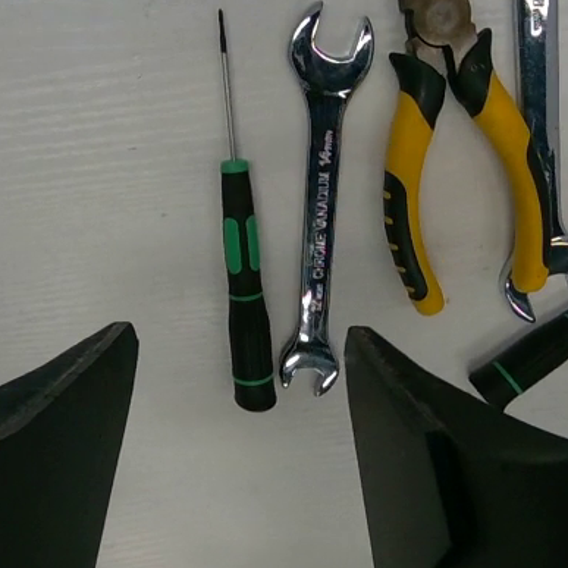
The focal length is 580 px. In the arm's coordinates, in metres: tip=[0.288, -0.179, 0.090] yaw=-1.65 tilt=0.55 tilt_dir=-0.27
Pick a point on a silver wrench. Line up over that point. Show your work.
Silver wrench: at (329, 78)
Going straight down, the gripper lands at: (225, 259)
Gap right in the picture ≈ 0.036 m
Gap up in the picture ≈ 0.063 m
Picture right, in the arm's axes = (cos(yaw), sin(yaw)) = (cos(-1.65), sin(-1.65)) = (-0.079, -0.997)
Picture up, in the arm's axes = (-sin(yaw), cos(yaw)) = (0.997, -0.079)
Move = gap right × picture right + gap up × picture up = 0.036 × (-0.079, -0.997) + 0.063 × (0.997, -0.079) = (0.060, -0.041) m
Goal = tip + move = (0.288, -0.179) + (0.060, -0.041) = (0.348, -0.220) m
Length of the move = √(0.060² + (-0.041)²) = 0.073 m
Lined up already (within 0.02 m)? 0.073 ≥ 0.02, so no
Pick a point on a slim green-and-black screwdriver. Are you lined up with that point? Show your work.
Slim green-and-black screwdriver: at (251, 336)
Going straight down, the gripper lands at: (225, 259)
Gap right in the picture ≈ 0.008 m
Gap up in the picture ≈ -0.030 m
Picture right, in the arm's axes = (cos(yaw), sin(yaw)) = (cos(-1.65), sin(-1.65)) = (-0.079, -0.997)
Picture up, in the arm's axes = (-sin(yaw), cos(yaw)) = (0.997, -0.079)
Move = gap right × picture right + gap up × picture up = 0.008 × (-0.079, -0.997) + (-0.030) × (0.997, -0.079) = (-0.031, -0.006) m
Goal = tip + move = (0.288, -0.179) + (-0.031, -0.006) = (0.257, -0.185) m
Length of the move = √((-0.031)² + (-0.006)²) = 0.032 m
Lined up (within 0.02 m)? 0.032 ≥ 0.02, so no
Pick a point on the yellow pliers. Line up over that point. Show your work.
Yellow pliers: at (446, 46)
Going straight down, the gripper lands at: (225, 259)
Gap right in the picture ≈ 0.072 m
Gap up in the picture ≈ 0.073 m
Picture right, in the arm's axes = (cos(yaw), sin(yaw)) = (cos(-1.65), sin(-1.65)) = (-0.079, -0.997)
Picture up, in the arm's axes = (-sin(yaw), cos(yaw)) = (0.997, -0.079)
Move = gap right × picture right + gap up × picture up = 0.072 × (-0.079, -0.997) + 0.073 × (0.997, -0.079) = (0.067, -0.078) m
Goal = tip + move = (0.288, -0.179) + (0.067, -0.078) = (0.355, -0.257) m
Length of the move = √(0.067² + (-0.078)²) = 0.103 m
Lined up already (within 0.02 m)? 0.103 ≥ 0.02, so no
